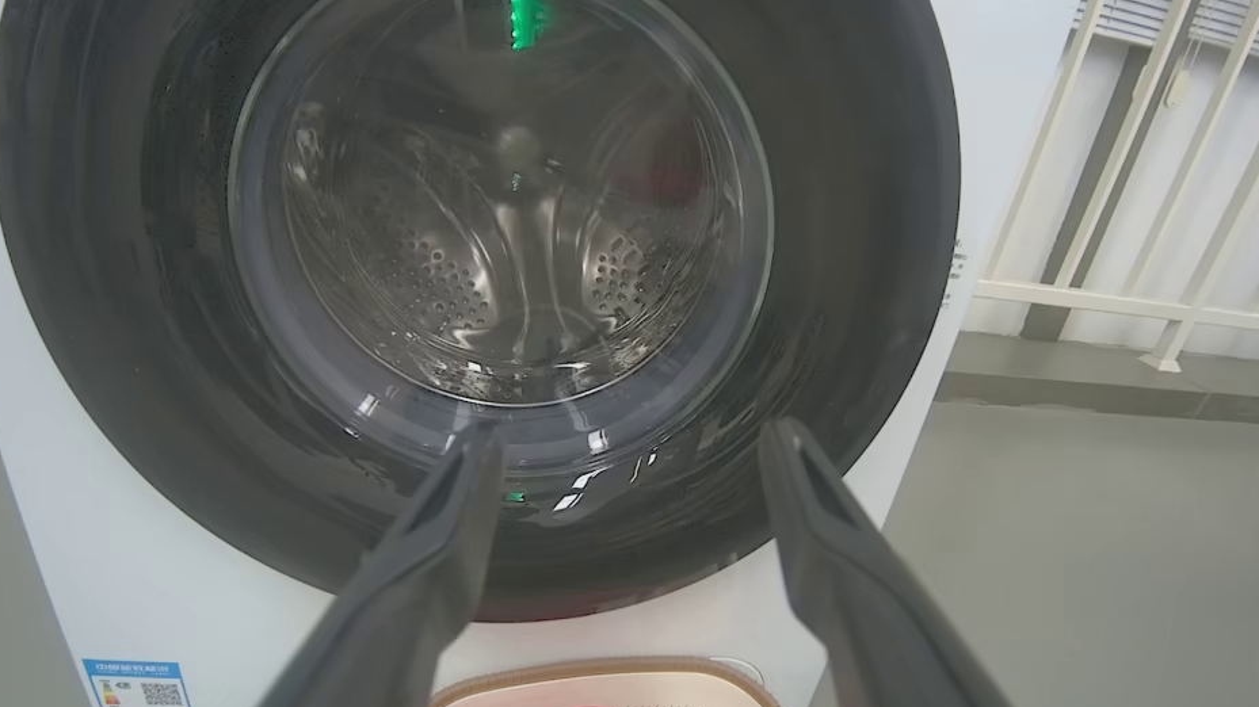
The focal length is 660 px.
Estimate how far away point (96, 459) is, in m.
0.38
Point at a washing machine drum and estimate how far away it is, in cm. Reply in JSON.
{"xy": [476, 132], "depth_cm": 37.4}
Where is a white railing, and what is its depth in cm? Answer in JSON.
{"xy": [1109, 297], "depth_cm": 152.6}
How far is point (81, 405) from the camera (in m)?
0.37
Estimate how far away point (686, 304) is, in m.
0.42
